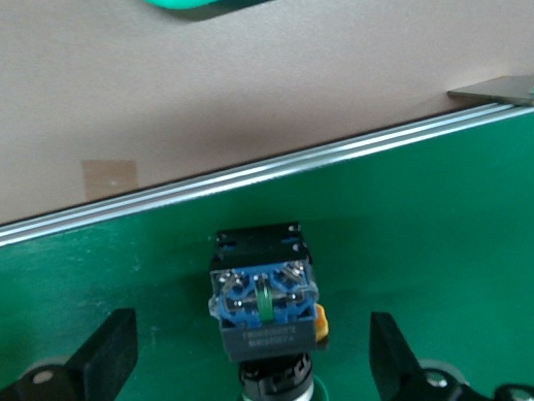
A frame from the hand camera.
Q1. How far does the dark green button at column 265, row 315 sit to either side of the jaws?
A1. Roughly 0.2in to the right.

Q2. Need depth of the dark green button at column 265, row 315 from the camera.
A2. 5.2in from the camera.

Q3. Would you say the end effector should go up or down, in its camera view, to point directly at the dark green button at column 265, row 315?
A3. Up.

